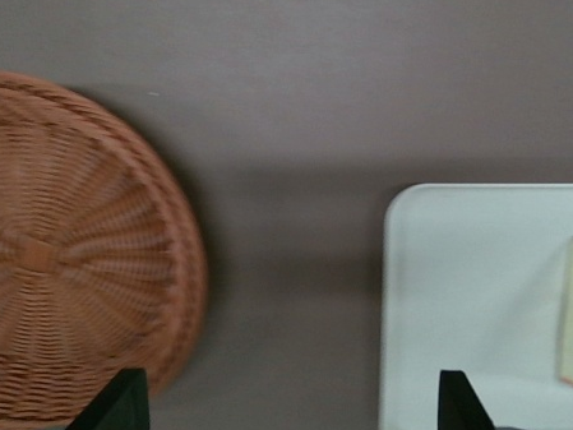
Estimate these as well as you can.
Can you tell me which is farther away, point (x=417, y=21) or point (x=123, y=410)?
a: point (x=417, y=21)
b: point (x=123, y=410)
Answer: a
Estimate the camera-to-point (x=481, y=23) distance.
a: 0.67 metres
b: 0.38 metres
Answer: b
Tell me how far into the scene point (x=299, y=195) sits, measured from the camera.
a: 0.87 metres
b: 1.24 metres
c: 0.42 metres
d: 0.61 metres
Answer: c
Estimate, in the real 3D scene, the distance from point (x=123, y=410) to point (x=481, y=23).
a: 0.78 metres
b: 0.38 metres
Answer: b
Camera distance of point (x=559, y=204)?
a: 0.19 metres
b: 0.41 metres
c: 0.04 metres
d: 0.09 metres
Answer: b
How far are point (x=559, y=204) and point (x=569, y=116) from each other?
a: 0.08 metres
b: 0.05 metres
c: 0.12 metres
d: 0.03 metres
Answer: a
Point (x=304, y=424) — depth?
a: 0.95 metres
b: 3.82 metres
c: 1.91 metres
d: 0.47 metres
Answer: d
